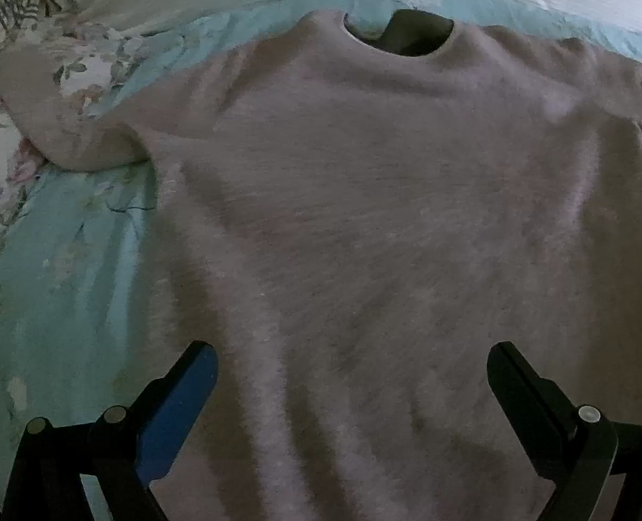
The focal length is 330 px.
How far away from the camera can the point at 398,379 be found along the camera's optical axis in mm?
138

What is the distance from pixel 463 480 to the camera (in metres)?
0.115

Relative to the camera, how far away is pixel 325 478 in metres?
0.118

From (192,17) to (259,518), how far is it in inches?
23.09

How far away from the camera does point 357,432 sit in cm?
12.8

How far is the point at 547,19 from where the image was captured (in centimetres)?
33.9

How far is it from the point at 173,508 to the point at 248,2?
1.831 ft

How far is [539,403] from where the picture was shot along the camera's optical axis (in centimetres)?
6.6

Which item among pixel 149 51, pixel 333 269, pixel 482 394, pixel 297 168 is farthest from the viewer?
pixel 149 51

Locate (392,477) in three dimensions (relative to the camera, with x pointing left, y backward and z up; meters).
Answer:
(-0.028, -0.119, -0.094)

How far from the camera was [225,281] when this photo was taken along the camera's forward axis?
0.538 ft

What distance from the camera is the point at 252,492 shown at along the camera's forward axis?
0.113m

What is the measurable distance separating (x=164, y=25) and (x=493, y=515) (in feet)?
2.181

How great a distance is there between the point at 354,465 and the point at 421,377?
0.050 metres

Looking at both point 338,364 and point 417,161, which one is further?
point 417,161

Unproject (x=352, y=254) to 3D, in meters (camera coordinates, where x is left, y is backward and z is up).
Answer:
(-0.016, -0.173, 0.003)

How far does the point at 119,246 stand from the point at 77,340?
0.079 meters

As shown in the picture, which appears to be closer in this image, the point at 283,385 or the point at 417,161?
the point at 283,385

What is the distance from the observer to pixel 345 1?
1.223 feet

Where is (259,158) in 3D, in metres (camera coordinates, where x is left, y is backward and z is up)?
(0.042, -0.216, 0.069)

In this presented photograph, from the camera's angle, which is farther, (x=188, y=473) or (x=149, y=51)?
(x=149, y=51)

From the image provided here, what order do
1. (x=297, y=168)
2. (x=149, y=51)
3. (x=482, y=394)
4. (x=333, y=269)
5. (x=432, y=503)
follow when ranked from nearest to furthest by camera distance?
1. (x=432, y=503)
2. (x=482, y=394)
3. (x=333, y=269)
4. (x=297, y=168)
5. (x=149, y=51)
